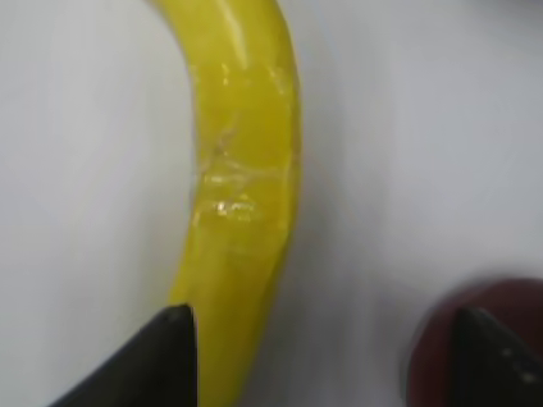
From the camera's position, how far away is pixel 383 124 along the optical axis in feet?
0.716

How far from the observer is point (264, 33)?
0.184 meters

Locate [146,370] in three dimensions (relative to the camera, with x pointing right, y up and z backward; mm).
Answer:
(-18, -24, -94)

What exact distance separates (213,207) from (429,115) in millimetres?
85

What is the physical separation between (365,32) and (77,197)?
0.113m

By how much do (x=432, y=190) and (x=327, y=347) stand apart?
0.224 feet

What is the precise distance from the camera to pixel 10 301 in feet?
0.721

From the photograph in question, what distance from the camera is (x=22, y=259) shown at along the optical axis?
218mm

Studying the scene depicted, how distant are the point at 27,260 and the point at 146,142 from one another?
0.056 meters

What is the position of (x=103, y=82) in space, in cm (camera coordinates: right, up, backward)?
(-5.6, 4.0, -21.2)

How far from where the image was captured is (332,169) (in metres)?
0.219

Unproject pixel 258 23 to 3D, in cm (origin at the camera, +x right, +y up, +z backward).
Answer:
(-0.4, 5.3, -18.3)

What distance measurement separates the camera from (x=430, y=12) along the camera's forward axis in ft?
0.704

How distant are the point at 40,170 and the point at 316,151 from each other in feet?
0.303

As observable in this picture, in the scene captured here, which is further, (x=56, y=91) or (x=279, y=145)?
(x=56, y=91)

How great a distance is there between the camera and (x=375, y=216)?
0.222 meters

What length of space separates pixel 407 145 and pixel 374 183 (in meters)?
0.018

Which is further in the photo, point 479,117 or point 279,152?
point 479,117

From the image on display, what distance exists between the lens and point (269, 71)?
0.603 feet

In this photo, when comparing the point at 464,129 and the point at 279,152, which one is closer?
the point at 279,152

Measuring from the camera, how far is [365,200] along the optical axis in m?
0.221
